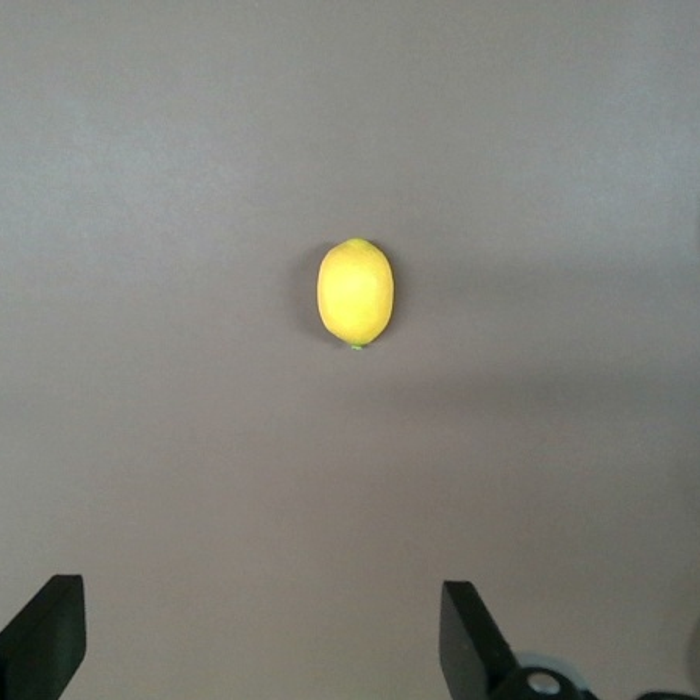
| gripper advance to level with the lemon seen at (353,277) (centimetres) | 32 |
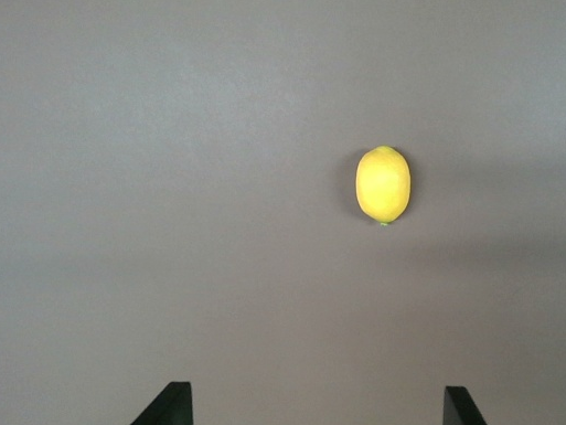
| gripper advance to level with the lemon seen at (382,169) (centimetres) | 31 |
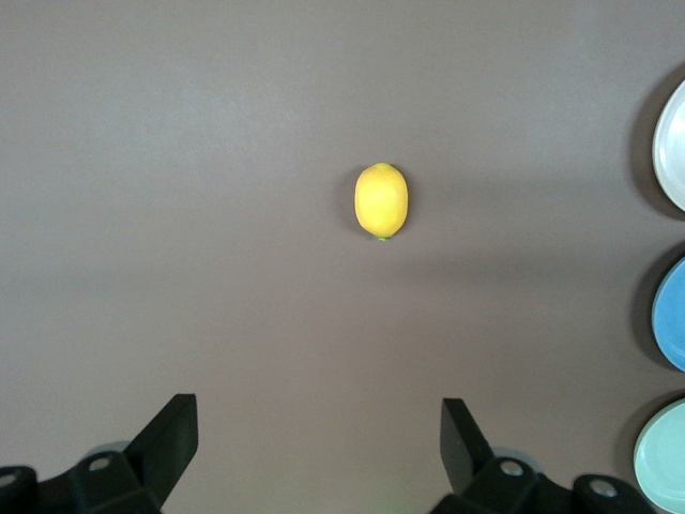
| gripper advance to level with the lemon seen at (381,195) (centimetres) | 31 |
